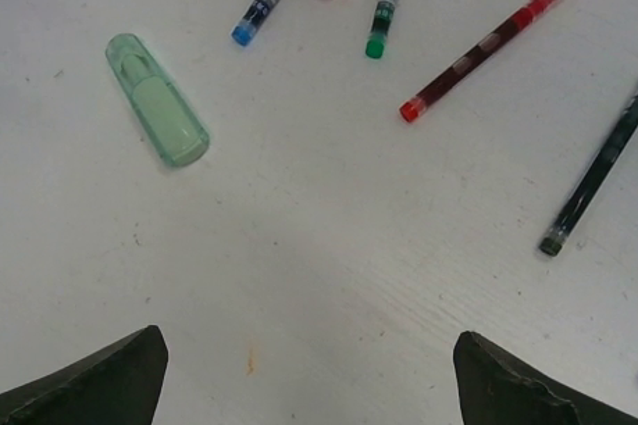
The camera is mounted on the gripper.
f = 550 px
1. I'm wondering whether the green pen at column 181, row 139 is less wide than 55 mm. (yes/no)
yes
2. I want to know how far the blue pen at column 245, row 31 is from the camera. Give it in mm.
It's roughly 295 mm from the lens.
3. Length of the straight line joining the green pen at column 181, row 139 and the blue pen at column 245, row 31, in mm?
Close to 71 mm.
